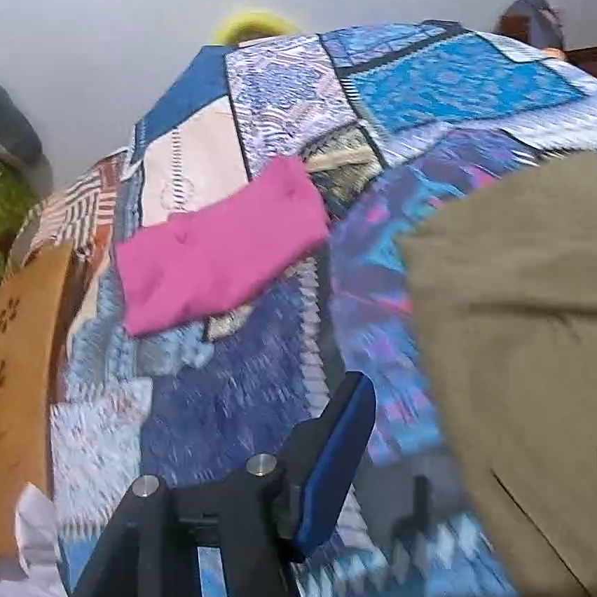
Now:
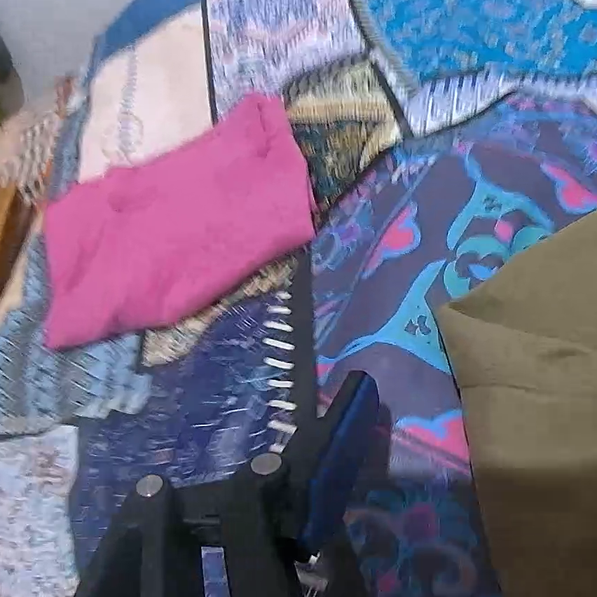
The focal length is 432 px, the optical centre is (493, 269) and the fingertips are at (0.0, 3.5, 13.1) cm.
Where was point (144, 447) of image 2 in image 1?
[208, 391]
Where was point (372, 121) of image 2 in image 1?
[362, 163]
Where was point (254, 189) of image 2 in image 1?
[284, 216]
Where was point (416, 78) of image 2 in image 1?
[390, 132]
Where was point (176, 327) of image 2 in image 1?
[233, 311]
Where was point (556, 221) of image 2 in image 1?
[467, 193]
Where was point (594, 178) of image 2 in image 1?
[498, 170]
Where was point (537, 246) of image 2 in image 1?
[452, 205]
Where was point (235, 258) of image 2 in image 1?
[273, 261]
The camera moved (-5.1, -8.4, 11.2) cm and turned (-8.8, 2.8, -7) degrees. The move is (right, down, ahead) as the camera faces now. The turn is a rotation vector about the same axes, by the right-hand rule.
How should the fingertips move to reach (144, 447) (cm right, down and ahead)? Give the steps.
Same point in image 1: (208, 391)
Lens distortion: too large to triangulate
Estimated depth ≈ 16.6 cm
Right of the camera ≈ -19.6 cm
Down from the camera ≈ 10.0 cm
From the fingertips = (right, down, depth) - fingertips = (-19.6, 10.0, 16.6) - (0.0, 3.5, 13.1) = (-19.6, 6.5, 3.5) cm
Would closing now pinch that exact spot? no
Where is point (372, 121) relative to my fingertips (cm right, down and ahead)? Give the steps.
Same point in image 1: (362, 163)
Lens distortion: significant, but it mostly cancels in the depth
With the camera's turn undone = (362, 163) rotated by (8.8, -2.8, 7) degrees = (350, 69)
Shift in y = 69 - 121 = -52 px
Pixels from centre = 69 - 269 = -200 px
Depth = (focal length * move down - pixels from centre * move ahead) / shift = (432 * (-8.4) - (-200) * 11.2) / (-52) = (-3628.8 - (-2240)) / (-52) = -1388.8 / (-52) = 26.7 cm
Right of the camera ≈ -8.1 cm
Down from the camera ≈ -9.8 cm
From the fingertips = (right, down, depth) - fingertips = (-8.1, -9.8, 26.7) - (0.0, 3.5, 13.1) = (-8.1, -13.3, 13.6) cm
Would closing now pinch that exact spot? no
